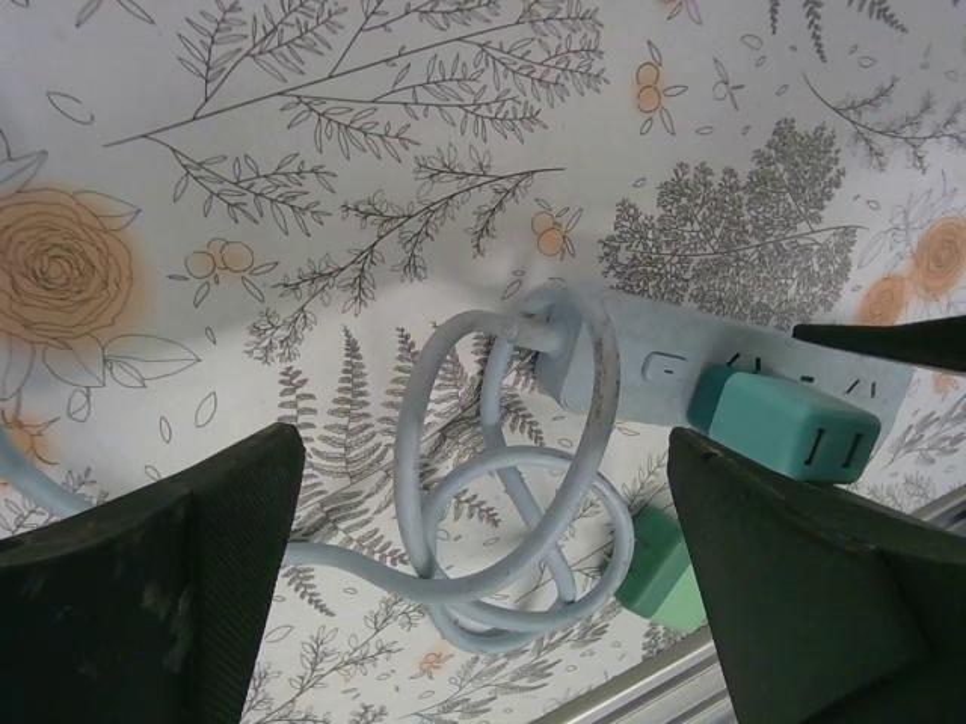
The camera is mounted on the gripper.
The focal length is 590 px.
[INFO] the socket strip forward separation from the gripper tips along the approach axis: 0.059 metres
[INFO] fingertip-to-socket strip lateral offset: 0.066 metres right
